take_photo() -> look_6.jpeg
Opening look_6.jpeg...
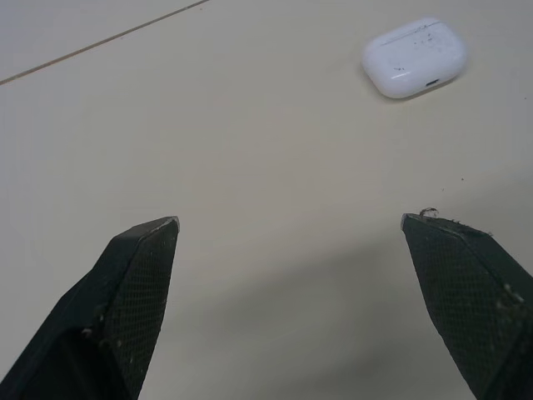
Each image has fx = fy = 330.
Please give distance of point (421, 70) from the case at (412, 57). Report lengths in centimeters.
1.0 centimetres or so.

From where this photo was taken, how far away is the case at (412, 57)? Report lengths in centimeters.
Roughly 17.2 centimetres from the viewpoint.

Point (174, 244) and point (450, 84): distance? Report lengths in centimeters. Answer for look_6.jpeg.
Looks like 16.6 centimetres.

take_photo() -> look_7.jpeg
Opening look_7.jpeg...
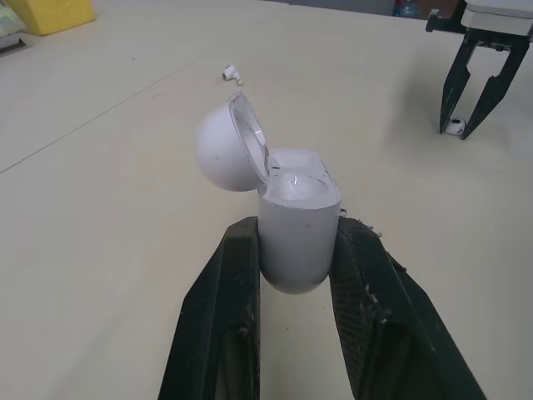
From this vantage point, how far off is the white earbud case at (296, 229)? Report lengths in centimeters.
It's roughly 7.4 centimetres from the lens.

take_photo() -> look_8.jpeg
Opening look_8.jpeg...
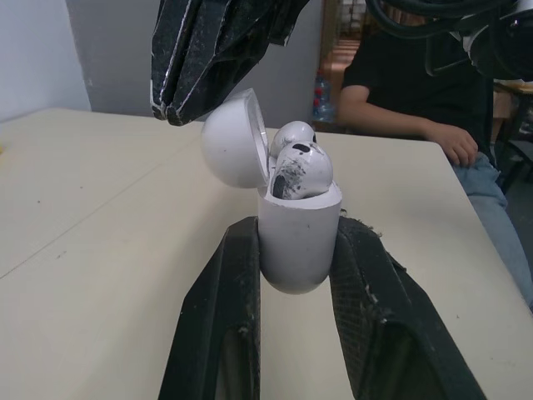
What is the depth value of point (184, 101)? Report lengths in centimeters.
I'd say 7.9 centimetres.

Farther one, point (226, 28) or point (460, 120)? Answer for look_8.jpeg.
It would be point (460, 120).

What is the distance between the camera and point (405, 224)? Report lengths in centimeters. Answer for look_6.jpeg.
Maybe 9.9 centimetres.

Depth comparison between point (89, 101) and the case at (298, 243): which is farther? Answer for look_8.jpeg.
Point (89, 101) is further away.

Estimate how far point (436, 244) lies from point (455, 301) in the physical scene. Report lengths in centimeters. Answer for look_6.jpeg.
roughly 1.5 centimetres

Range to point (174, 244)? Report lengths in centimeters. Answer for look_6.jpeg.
Roughly 9.3 centimetres.

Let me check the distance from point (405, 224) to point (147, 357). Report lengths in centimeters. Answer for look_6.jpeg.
About 7.8 centimetres apart.

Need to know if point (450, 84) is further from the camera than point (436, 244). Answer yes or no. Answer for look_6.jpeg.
yes

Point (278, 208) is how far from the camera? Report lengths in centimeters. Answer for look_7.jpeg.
It's roughly 7.4 centimetres from the lens.

